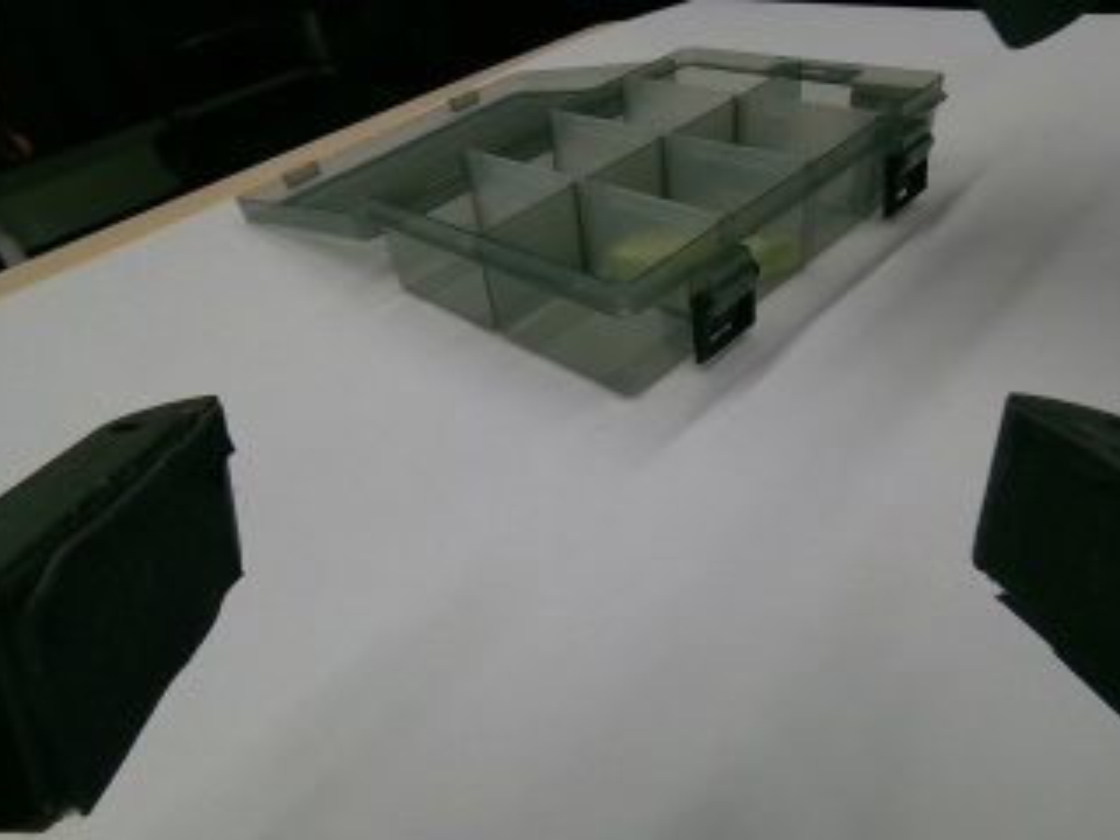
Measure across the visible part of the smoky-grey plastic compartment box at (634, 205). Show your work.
Real size ≈ 22.0 cm
Edges: (428, 297), (933, 73)
Size in the image = √((933 − 428)² + (297 − 73)²) = 552 px
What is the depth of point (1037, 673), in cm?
15.2
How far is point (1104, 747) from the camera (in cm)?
14.0
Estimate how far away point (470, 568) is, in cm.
19.3
